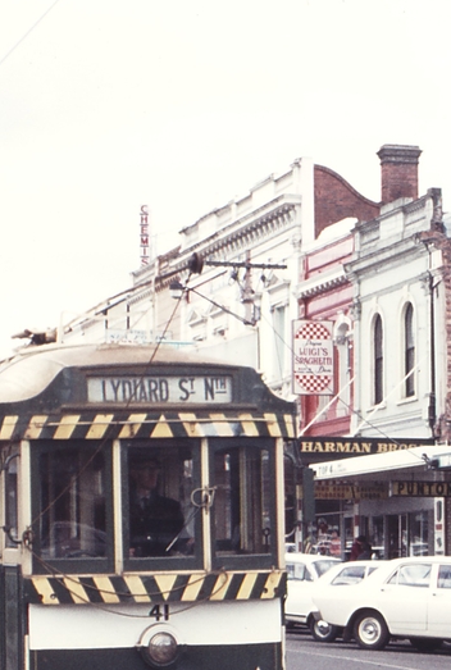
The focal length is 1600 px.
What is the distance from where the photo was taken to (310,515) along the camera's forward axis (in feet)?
36.0

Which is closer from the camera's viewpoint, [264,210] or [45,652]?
[45,652]

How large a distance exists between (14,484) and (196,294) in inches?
1540

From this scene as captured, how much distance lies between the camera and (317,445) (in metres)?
34.5

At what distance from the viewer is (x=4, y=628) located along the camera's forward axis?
10.3m

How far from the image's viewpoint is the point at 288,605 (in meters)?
28.6

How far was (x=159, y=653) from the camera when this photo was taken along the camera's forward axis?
10.2 metres

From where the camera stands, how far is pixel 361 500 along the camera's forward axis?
39.5 meters

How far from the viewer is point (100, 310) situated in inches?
624

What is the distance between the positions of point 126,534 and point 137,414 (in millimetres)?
784

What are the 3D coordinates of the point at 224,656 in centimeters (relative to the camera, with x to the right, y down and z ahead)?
(0, 210, 1042)

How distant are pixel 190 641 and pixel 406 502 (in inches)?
1097

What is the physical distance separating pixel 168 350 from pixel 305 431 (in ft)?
104

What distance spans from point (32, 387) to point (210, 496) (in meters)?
1.37

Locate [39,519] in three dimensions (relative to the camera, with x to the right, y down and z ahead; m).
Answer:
(-1.19, 1.18, 10.17)

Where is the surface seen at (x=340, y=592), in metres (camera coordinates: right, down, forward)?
(1.89, 4.25, 26.42)

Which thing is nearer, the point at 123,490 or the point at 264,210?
the point at 123,490

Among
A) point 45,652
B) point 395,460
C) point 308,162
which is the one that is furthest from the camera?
point 308,162

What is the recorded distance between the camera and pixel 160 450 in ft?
34.2

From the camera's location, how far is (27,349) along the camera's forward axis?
11556 millimetres

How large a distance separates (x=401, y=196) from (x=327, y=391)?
17.8 ft

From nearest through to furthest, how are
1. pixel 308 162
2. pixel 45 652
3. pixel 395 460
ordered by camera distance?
1. pixel 45 652
2. pixel 395 460
3. pixel 308 162

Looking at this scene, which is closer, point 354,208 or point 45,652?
point 45,652
